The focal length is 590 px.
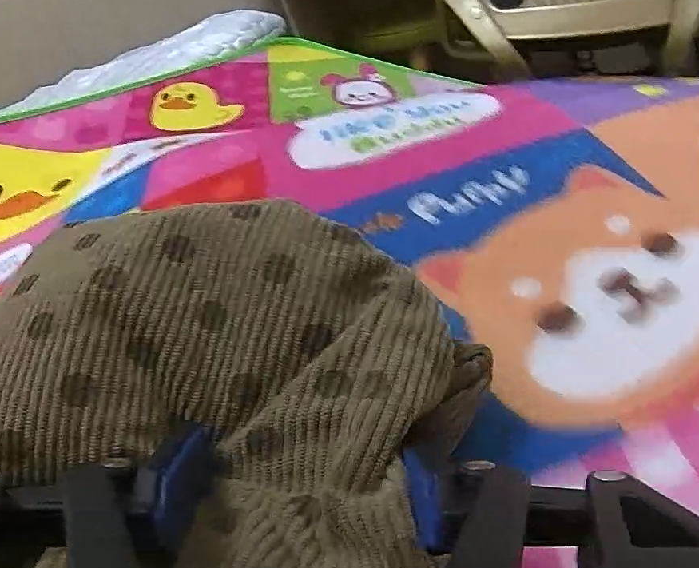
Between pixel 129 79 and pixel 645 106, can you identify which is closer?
pixel 645 106

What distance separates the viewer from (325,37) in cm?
135.6

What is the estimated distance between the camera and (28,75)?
1.323 meters

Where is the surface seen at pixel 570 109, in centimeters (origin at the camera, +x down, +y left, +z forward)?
(-10.7, -13.8, 33.8)

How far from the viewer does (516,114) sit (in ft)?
1.154

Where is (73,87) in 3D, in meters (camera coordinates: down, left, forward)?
(-0.428, 0.582, 1.125)

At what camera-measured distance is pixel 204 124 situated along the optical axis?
0.702 meters

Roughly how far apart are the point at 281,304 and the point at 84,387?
0.166ft

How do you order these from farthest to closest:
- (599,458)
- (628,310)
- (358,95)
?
(358,95) → (628,310) → (599,458)

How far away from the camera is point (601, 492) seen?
0.271ft

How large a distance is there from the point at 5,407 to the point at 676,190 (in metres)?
0.276

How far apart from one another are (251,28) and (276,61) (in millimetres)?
330

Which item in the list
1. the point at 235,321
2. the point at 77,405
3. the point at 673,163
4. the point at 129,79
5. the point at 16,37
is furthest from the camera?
the point at 16,37

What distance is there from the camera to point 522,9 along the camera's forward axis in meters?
0.784

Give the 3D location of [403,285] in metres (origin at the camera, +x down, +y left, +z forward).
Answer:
(0.000, -0.014, 0.151)

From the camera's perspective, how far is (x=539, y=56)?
32.62 inches

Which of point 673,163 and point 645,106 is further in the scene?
point 645,106

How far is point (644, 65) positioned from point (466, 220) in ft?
2.382

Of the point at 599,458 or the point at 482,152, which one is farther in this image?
the point at 482,152

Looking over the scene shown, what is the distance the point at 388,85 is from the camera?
0.768m

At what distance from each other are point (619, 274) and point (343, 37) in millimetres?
1348

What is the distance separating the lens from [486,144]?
330 mm

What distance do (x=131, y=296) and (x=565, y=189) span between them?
215 millimetres
